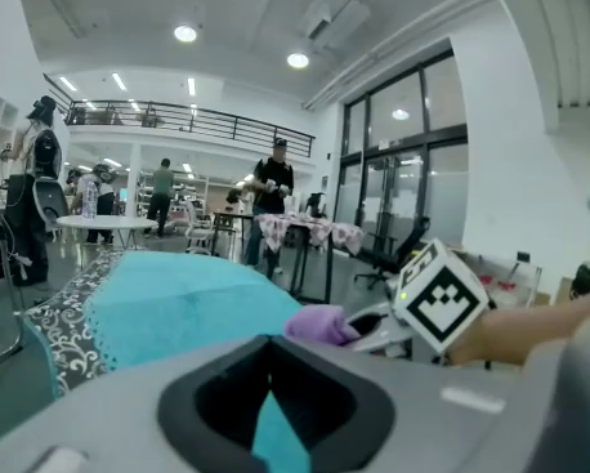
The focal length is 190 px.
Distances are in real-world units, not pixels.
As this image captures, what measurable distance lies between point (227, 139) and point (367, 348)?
18.788ft

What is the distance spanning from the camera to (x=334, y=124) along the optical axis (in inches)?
209.73

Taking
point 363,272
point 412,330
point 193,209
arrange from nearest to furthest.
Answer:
point 412,330, point 193,209, point 363,272

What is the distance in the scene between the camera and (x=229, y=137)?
16.958 ft

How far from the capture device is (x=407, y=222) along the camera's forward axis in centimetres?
378.7

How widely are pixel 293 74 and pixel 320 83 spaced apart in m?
0.935

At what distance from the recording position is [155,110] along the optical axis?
13.178ft

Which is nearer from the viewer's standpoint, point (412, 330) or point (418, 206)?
point (412, 330)

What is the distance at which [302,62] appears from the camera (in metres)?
4.002

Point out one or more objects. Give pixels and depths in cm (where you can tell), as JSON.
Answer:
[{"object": "cloth", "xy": [322, 324], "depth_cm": 21.9}, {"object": "umbrella", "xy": [177, 300]}]

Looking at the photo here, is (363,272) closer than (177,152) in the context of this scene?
Yes

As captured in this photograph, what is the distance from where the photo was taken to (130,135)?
365.9 cm

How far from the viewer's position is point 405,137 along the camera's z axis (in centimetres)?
380.4

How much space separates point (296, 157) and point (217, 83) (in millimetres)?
3489

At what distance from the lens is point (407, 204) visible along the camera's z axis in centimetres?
381.2

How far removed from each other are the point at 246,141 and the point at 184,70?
2905 mm

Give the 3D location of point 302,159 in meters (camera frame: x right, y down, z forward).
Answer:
(0.258, -2.402, 5.855)

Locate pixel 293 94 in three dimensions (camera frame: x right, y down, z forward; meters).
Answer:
(0.068, -4.548, 5.485)
